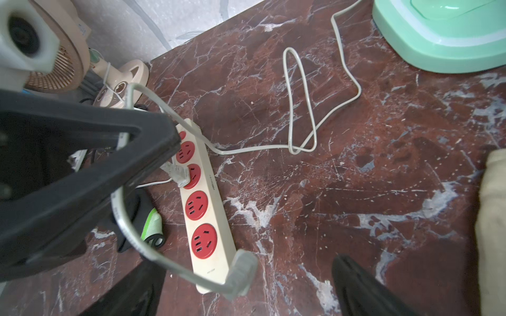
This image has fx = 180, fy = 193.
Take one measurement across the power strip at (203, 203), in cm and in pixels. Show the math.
Real size ≈ 5.3 cm
Edge pixels: (183, 207), (221, 200)
Apparent size = sqrt((221 - 183)^2 + (207 - 200)^2) = 39 px
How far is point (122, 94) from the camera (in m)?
0.48
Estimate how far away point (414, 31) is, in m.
0.21
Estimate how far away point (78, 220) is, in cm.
7.8
